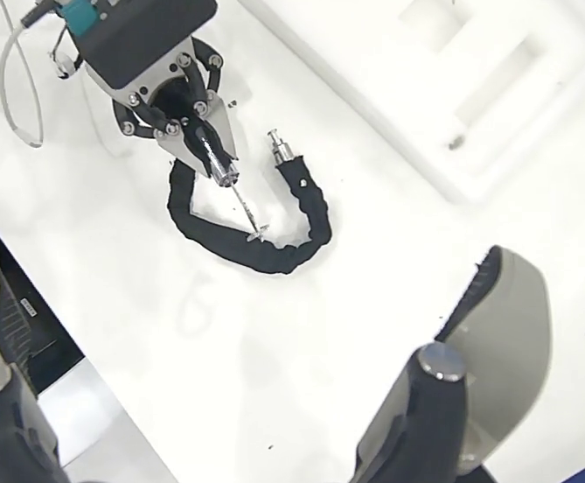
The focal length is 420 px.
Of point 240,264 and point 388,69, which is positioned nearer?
point 388,69

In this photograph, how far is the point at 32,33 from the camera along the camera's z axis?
39.4 centimetres

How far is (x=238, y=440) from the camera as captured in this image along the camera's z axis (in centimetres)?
45.4

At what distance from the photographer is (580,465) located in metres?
0.478

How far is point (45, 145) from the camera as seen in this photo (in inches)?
16.12

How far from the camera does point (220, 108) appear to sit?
0.997ft

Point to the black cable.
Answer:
(242,246)

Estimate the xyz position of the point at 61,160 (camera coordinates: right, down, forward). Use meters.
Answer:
(-0.245, -0.086, 0.412)

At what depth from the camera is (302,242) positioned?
1.430ft

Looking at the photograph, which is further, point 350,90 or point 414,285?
point 414,285

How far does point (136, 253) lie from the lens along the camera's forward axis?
1.402 feet

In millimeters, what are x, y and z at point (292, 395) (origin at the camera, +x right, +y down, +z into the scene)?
(-2, 165, 452)

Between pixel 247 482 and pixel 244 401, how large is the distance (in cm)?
9.6

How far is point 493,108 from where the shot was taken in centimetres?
40.2

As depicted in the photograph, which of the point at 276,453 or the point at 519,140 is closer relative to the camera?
the point at 519,140

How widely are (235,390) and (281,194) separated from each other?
215 millimetres

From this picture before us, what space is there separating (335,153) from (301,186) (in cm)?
4.9

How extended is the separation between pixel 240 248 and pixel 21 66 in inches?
11.88
